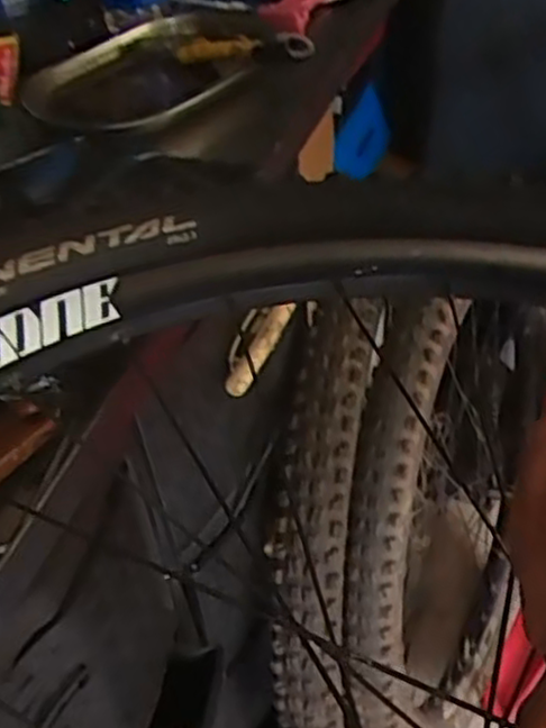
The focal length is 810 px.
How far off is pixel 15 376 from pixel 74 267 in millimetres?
62

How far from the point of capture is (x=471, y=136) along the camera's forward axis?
1.368 meters

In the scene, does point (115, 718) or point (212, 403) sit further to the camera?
point (212, 403)

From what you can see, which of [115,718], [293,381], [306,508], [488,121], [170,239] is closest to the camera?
[170,239]

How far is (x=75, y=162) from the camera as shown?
609mm

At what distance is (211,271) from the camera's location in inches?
16.64

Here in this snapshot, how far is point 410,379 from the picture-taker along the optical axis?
0.720 m

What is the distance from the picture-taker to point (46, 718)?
1.382 ft

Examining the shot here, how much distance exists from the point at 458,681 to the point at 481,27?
0.936 m

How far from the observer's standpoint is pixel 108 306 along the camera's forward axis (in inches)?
15.52

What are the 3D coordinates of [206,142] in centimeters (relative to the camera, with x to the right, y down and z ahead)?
(-5.5, -18.3, 69.6)

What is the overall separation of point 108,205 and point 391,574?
0.398 m

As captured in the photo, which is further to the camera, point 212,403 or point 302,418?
point 302,418

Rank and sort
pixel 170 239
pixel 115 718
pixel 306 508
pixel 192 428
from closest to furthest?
pixel 170 239, pixel 115 718, pixel 192 428, pixel 306 508

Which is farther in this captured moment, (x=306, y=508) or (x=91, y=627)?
(x=306, y=508)

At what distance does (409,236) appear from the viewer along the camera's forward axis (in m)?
0.440

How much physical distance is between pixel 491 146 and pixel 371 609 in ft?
3.115

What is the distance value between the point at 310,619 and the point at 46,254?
1.402 feet

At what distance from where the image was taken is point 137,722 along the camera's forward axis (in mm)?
532

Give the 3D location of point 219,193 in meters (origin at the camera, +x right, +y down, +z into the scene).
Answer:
(-0.029, -0.091, 0.451)

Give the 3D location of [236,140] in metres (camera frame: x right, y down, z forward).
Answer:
(-0.031, -0.188, 0.714)

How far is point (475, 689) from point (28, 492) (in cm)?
89.1

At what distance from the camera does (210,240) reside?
427 mm
